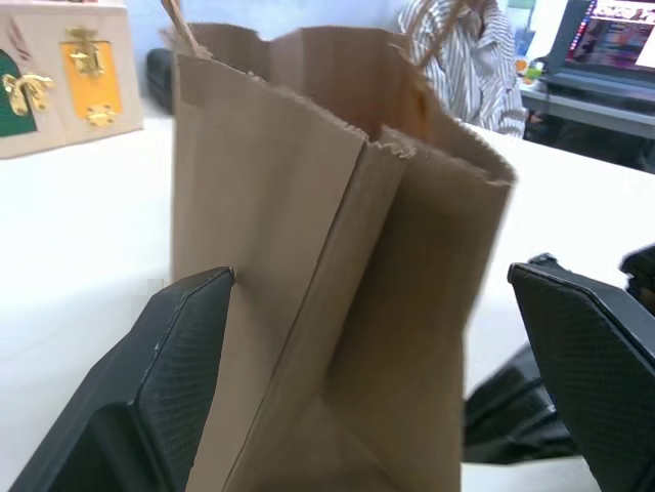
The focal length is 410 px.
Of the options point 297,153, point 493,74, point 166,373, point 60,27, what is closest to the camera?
point 166,373

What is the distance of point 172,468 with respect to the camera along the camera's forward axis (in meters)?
0.063

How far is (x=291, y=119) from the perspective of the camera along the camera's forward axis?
0.289 feet

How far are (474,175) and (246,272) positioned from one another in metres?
0.059

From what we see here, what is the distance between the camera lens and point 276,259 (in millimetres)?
94

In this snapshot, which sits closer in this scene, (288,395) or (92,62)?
(288,395)

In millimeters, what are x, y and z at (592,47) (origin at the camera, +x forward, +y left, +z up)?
(1000, -664, 503)

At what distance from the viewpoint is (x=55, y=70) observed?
1.664ft

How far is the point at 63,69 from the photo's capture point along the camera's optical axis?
20.16 inches

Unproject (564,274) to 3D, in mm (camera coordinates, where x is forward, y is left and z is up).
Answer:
(86, -51, -6)

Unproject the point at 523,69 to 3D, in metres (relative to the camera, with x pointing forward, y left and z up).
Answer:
(1.068, -0.524, 0.478)

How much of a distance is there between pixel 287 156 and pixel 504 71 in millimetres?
992

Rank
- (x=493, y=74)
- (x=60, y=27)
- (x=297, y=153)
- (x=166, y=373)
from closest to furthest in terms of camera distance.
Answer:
(x=166, y=373), (x=297, y=153), (x=60, y=27), (x=493, y=74)

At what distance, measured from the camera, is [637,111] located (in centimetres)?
90.2

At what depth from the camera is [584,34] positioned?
1.000m

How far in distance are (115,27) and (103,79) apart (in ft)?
0.230

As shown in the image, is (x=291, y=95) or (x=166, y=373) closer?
(x=166, y=373)

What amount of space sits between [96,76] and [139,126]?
0.088 meters

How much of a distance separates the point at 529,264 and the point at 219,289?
0.230 feet

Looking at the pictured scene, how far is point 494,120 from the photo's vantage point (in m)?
0.909

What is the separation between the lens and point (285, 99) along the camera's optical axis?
3.54 inches

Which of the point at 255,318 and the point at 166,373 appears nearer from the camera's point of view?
the point at 166,373

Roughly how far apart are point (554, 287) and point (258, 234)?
67 millimetres
